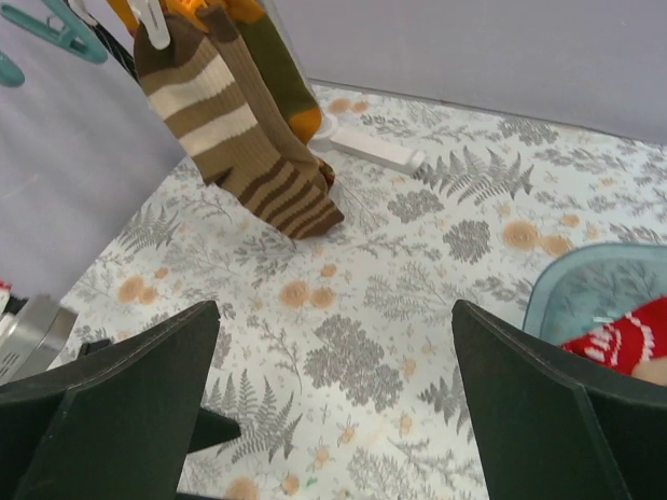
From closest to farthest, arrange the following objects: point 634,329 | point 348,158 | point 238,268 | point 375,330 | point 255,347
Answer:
1. point 634,329
2. point 375,330
3. point 255,347
4. point 238,268
5. point 348,158

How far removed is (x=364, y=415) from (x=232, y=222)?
360 mm

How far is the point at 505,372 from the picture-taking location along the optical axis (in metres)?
0.10

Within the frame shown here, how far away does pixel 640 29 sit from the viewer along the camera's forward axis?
441 mm

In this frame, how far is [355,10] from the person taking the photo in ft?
2.09

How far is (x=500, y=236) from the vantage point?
1.651 feet

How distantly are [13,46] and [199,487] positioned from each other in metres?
0.62

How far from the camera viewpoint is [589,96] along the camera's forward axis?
1.739 feet

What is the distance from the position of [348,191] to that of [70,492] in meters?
0.56

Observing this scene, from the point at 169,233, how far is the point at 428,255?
1.387ft

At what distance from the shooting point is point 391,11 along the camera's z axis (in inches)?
23.69

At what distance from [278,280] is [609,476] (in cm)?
52.3

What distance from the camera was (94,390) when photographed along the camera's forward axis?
0.246ft

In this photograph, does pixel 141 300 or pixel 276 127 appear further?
pixel 141 300

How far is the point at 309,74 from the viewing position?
2.697 ft

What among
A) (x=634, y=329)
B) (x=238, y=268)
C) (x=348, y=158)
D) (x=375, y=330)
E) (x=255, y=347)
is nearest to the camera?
(x=634, y=329)

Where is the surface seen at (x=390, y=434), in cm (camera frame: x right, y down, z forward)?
(5.8, 18.8, 42.5)

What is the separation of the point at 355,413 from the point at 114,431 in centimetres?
39.8

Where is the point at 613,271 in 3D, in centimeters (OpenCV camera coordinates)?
(29.6, 2.2, 44.0)

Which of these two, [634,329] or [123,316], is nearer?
[634,329]

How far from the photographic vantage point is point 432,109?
0.65m

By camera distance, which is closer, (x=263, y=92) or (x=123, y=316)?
(x=263, y=92)

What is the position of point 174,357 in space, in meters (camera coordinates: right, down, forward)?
(-0.042, 0.028, 0.110)
